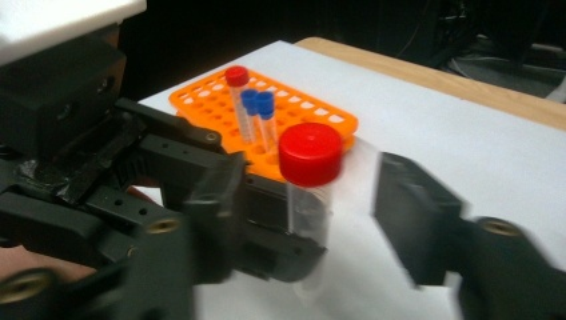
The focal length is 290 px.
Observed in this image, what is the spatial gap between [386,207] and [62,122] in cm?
10.9

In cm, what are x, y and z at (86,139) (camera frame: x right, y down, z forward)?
(-7.1, -0.7, 10.4)

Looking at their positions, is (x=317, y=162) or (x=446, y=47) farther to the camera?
(x=446, y=47)

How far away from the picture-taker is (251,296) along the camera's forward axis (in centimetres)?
23.3

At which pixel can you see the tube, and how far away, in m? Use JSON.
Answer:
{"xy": [311, 200], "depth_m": 0.077}

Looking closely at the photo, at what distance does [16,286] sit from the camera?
62 mm

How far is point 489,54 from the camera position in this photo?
172.1 cm

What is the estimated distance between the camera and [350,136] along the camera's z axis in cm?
32.5

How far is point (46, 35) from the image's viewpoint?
69mm

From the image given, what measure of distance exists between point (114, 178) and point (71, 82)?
3.8 centimetres

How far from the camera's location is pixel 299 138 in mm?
73

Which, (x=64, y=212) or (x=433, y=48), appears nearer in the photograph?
(x=64, y=212)

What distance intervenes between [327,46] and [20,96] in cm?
63.0

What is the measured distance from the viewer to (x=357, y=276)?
234 mm

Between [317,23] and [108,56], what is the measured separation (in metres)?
1.693

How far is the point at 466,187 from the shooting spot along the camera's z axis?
0.285 metres

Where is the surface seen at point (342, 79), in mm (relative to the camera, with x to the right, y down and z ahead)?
(99, -132, 478)

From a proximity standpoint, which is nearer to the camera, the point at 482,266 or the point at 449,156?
the point at 482,266
